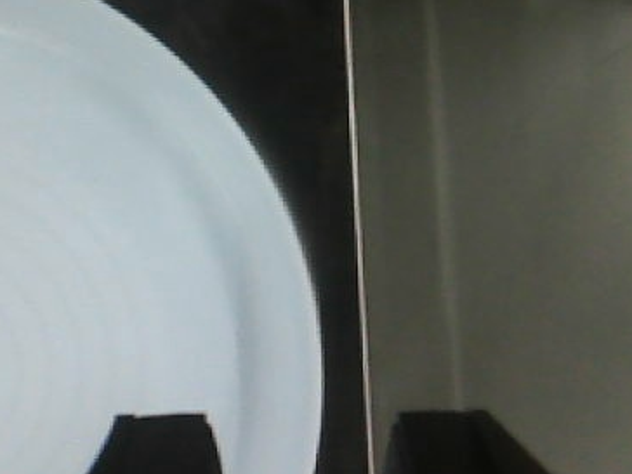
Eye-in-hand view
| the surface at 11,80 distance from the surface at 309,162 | 7.1cm |
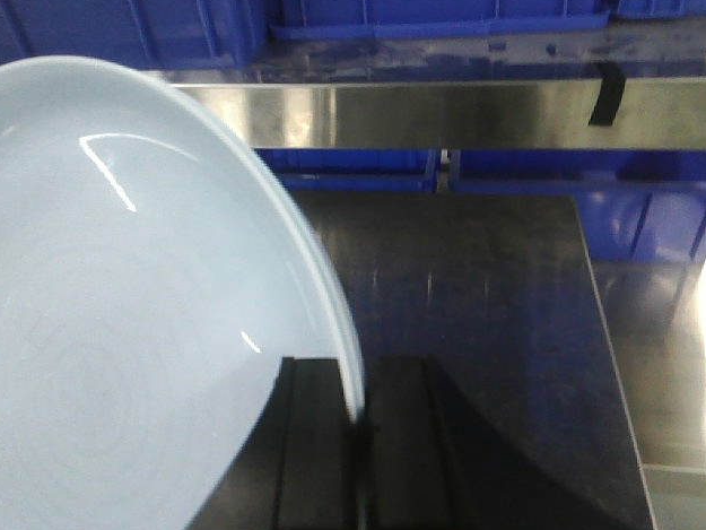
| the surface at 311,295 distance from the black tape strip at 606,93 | 38.4cm |
